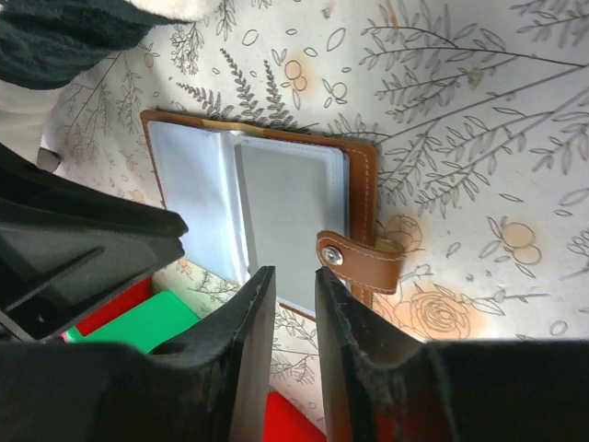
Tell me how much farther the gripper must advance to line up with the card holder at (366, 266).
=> ~0.5 inches
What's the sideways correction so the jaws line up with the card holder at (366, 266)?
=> 1.2 inches to the right
